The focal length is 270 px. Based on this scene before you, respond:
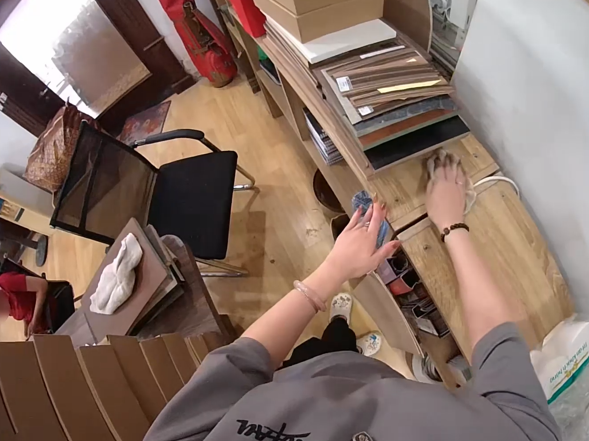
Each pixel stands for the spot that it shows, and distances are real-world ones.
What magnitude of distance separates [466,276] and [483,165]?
0.289 meters

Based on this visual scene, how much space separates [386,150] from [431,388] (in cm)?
39.4

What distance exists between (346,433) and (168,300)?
61.3 cm

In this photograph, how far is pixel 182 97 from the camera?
2146 mm

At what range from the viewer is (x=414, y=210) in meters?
0.491

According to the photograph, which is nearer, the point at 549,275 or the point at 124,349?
the point at 124,349

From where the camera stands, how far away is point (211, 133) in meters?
1.919

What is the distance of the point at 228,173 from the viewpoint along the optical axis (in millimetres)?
1105

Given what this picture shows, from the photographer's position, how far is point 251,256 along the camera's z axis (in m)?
1.551

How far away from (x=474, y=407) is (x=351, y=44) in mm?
621

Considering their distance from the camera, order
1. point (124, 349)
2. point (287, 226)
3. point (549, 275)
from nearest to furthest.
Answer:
point (124, 349), point (549, 275), point (287, 226)

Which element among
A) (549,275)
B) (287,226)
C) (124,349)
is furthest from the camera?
(287,226)

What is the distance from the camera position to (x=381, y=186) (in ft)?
1.712

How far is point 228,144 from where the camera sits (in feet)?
6.102

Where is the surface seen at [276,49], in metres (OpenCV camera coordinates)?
(-0.066, -0.499, 0.682)

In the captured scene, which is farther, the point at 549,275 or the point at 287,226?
the point at 287,226

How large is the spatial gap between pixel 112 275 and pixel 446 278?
31.21 inches

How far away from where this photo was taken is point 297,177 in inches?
63.36

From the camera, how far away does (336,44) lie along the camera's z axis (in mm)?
466

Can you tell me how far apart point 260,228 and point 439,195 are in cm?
121.0

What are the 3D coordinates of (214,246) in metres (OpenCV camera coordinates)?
(-0.307, 0.096, 1.012)

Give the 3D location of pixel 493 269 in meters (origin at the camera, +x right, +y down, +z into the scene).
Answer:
(0.384, 0.090, 0.419)
